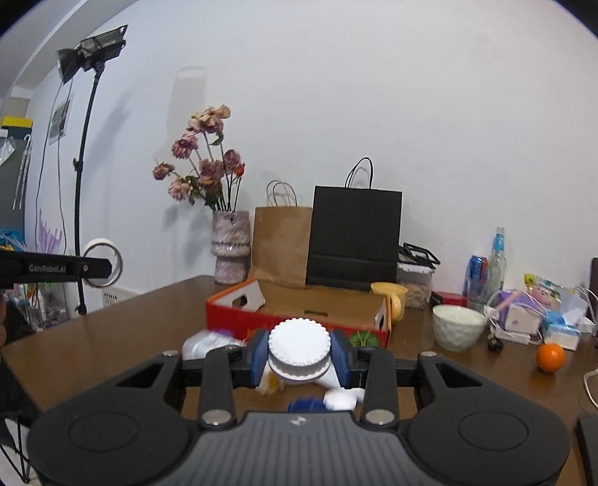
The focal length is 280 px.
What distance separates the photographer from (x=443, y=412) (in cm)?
5.4

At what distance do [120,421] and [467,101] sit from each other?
3.483 ft

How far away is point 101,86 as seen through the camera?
43.80 inches

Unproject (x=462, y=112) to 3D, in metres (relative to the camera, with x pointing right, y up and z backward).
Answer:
(0.537, 0.518, -0.696)

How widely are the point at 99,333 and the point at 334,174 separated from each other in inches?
31.34

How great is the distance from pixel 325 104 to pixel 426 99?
345 mm

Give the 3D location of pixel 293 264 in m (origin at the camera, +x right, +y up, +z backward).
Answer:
(-0.020, 0.016, -0.861)

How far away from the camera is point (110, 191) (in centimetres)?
116.8

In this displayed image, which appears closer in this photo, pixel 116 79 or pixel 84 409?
pixel 84 409

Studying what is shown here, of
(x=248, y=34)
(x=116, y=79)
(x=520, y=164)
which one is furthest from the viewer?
(x=116, y=79)

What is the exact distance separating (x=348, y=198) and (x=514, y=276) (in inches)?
24.71

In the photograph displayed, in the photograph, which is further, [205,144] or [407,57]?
[205,144]

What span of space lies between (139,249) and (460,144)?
4.522 feet

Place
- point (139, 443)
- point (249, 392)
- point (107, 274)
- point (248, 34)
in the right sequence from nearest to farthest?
point (139, 443) < point (107, 274) < point (249, 392) < point (248, 34)

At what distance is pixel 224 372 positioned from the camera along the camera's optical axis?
0.257 feet

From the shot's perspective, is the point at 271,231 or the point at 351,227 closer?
the point at 351,227

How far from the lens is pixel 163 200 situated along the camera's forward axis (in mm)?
1073

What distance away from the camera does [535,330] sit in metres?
0.477

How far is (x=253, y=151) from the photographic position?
3.036 ft

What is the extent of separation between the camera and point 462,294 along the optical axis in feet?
2.622

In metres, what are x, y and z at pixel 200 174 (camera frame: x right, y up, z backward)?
(-0.296, 0.282, -0.762)

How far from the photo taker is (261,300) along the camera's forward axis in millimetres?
709

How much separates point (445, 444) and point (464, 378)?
37 mm
